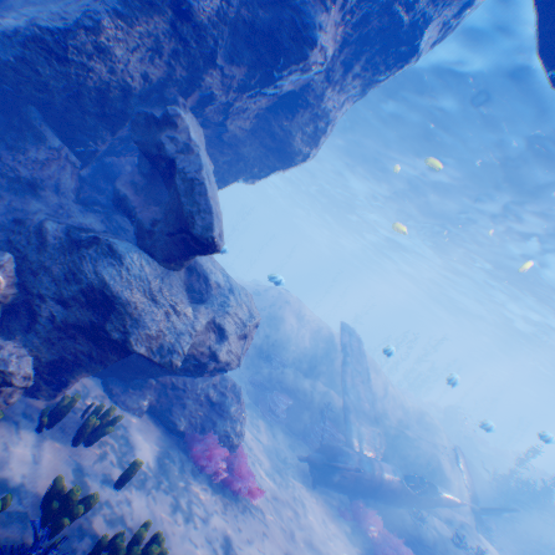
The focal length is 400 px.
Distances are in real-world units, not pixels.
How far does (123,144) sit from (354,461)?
1121 centimetres

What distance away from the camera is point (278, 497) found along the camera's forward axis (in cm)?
991

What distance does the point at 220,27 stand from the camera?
6.95 m

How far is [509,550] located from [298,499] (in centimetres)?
1332

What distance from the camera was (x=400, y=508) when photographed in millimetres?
14063

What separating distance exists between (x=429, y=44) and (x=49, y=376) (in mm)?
10072

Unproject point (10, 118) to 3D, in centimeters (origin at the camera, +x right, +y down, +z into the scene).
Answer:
(-466, -273, 687)

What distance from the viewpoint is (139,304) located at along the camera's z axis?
19.3ft

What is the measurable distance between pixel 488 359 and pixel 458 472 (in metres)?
59.4

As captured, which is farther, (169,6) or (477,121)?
(477,121)

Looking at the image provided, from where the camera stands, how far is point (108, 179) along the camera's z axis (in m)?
8.91

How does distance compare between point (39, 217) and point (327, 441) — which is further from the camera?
point (327, 441)

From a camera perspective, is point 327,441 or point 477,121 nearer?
point 327,441

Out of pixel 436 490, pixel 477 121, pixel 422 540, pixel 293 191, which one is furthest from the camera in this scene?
pixel 293 191

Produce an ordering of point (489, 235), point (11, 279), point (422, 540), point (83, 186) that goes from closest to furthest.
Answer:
point (11, 279) < point (83, 186) < point (422, 540) < point (489, 235)

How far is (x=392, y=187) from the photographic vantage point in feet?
89.1

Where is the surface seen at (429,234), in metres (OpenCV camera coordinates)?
(11.18, -3.02, 30.74)

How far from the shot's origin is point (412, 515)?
13.3 metres

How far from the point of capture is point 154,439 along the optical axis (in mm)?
7449

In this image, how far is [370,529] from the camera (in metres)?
11.7

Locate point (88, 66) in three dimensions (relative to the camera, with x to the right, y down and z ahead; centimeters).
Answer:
(-295, -324, 627)

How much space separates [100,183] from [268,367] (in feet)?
34.4

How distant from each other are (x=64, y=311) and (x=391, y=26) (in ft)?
26.9
